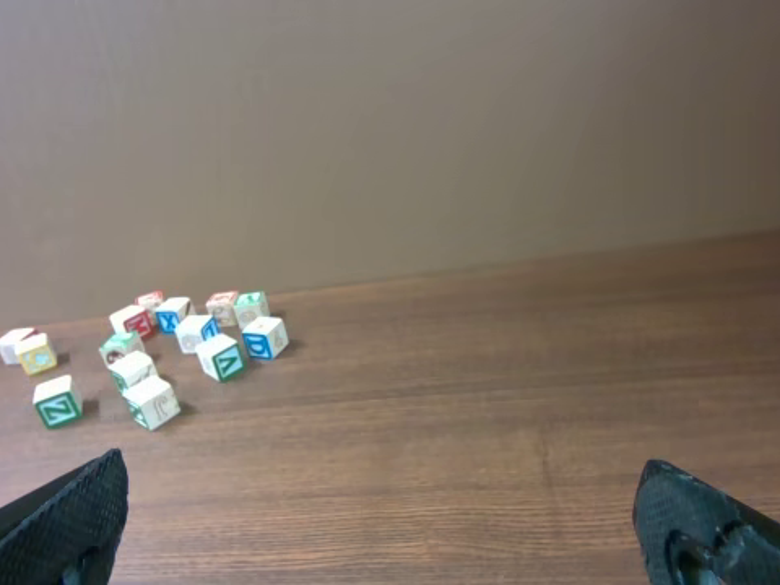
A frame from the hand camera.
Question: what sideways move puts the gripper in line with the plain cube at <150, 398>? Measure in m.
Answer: left: 0.193

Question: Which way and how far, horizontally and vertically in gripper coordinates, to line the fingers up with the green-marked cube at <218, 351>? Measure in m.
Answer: left: 0.152 / down: 0.181

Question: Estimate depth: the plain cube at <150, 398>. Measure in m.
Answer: 0.433

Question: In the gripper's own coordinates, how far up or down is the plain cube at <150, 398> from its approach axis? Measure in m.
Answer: down: 0.190

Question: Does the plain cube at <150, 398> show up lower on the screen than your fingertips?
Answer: no

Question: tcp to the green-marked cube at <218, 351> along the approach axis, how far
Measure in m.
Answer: 0.345

